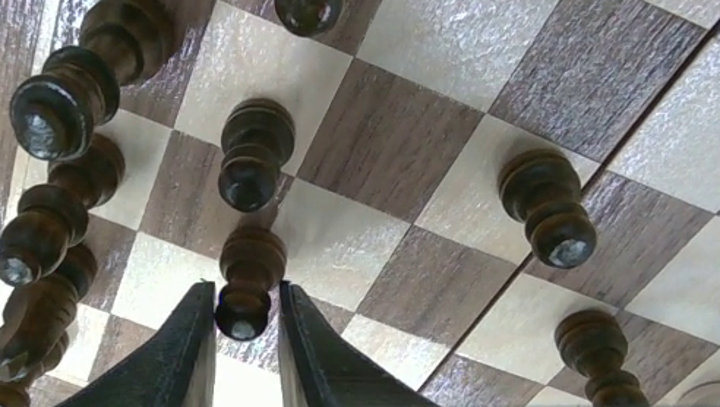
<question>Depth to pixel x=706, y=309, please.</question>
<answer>16.7 centimetres, roughly.</answer>
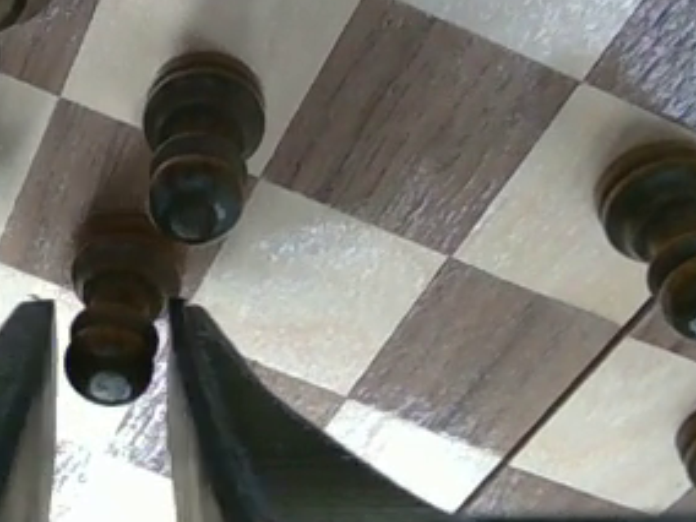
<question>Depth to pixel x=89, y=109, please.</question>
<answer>13.8 centimetres, roughly.</answer>
